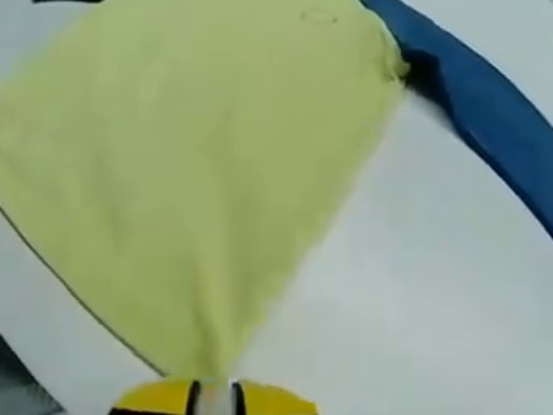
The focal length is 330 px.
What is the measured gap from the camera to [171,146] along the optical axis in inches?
6.96

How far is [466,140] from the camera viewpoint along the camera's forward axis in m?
0.19

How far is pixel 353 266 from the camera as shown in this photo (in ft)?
0.47

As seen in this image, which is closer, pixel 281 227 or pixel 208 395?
pixel 208 395

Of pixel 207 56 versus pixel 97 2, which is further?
pixel 97 2

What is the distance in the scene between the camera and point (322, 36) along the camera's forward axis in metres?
0.24

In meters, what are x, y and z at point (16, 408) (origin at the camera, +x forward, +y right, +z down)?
(0.090, -0.111, 0.091)

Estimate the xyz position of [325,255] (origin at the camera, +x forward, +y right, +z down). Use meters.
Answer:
(0.145, 0.022, 0.021)

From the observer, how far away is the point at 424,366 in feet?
0.39

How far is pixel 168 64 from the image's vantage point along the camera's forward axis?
0.730 ft

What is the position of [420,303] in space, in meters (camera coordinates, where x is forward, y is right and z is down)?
(0.134, 0.067, 0.041)

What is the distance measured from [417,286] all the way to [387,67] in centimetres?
16.2

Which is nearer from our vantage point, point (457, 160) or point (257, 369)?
point (257, 369)

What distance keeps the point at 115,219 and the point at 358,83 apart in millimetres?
176

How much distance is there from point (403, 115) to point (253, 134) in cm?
9.9

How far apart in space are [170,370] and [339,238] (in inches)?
3.70

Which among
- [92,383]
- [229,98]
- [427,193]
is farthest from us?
[229,98]

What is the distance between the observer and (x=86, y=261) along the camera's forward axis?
13.8cm

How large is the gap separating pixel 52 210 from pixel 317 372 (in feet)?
0.53

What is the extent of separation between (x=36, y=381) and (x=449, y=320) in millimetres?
198

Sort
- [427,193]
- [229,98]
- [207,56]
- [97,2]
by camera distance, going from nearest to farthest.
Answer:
[427,193] < [229,98] < [207,56] < [97,2]

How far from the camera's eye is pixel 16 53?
27.6 cm

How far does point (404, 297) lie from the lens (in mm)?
136
